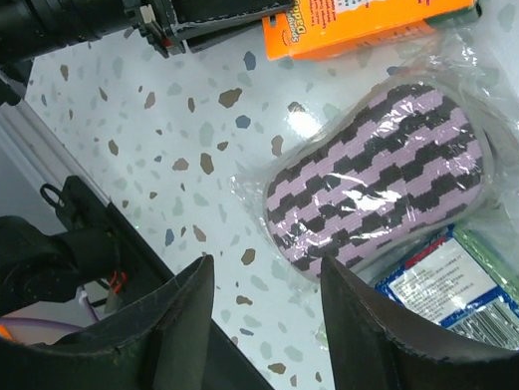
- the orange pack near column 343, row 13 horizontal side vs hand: right
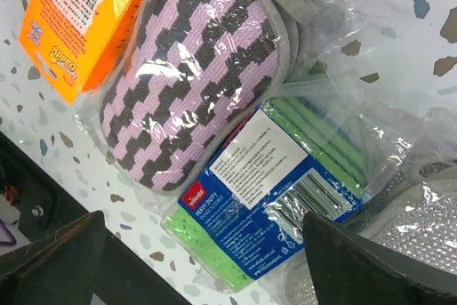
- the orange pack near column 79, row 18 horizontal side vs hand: left
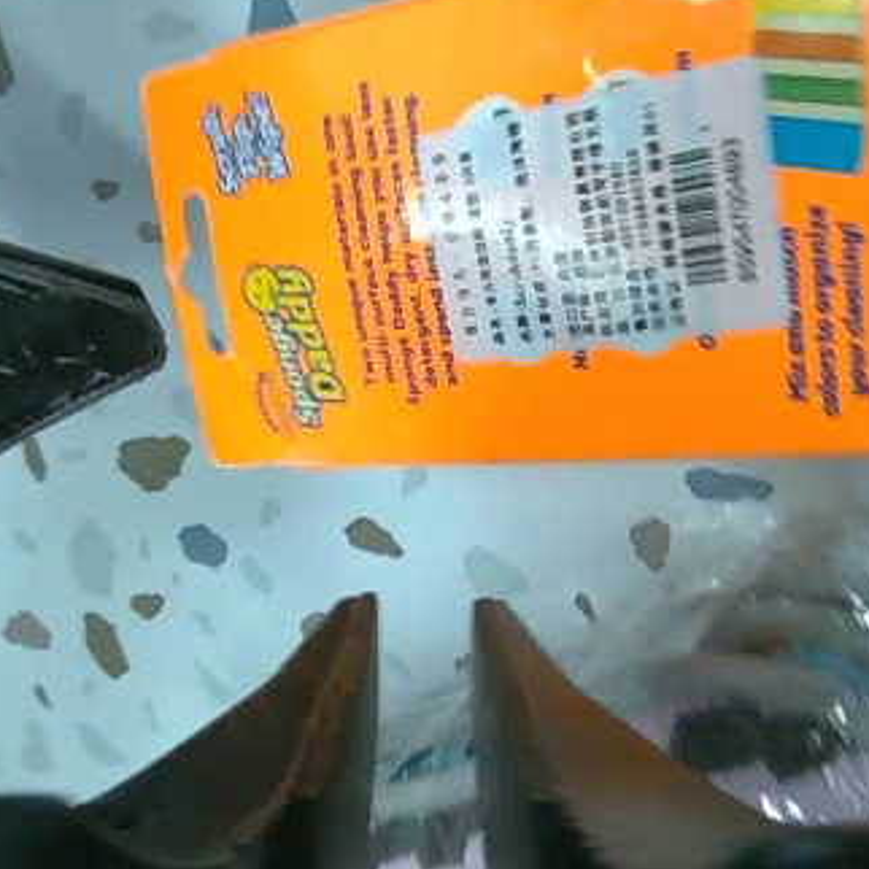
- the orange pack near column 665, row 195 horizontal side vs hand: right
